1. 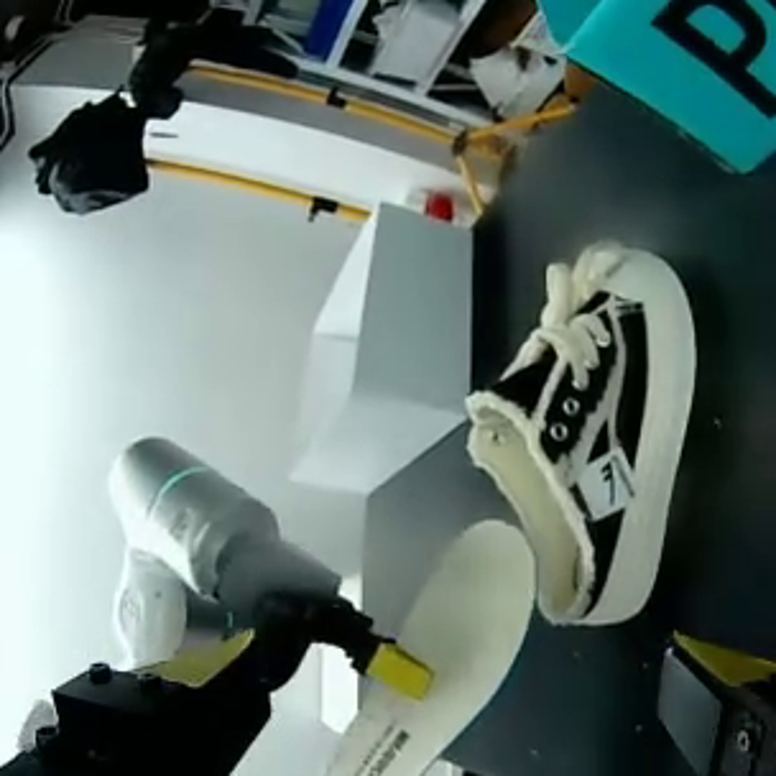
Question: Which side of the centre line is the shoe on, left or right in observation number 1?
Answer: Right.

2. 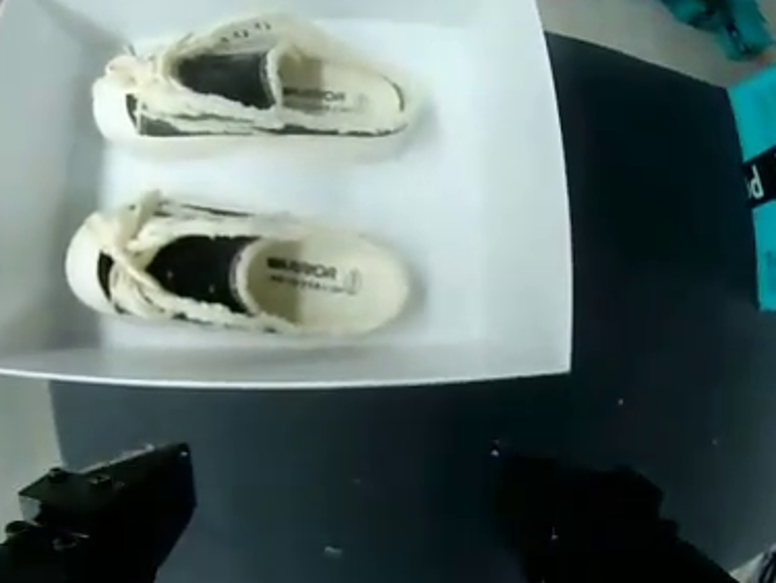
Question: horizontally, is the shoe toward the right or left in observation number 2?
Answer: Left.

